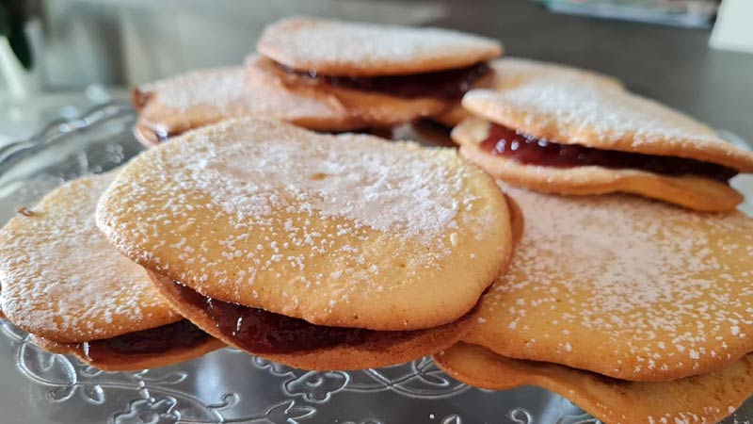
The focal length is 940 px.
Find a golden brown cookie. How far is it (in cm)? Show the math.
Position in the image: (314, 223)
Edges: (103, 198), (509, 249)
Size in pixels = √((509 − 103)² + (249 − 198)²) = 409 px
Actual size ≈ 7.5 cm
Depth = focal length × actual size / size in pixels = 940 × 7.5 / 409 = 17.2 cm
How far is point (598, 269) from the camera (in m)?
0.183
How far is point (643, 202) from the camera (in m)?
0.205
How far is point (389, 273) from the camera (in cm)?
16.4
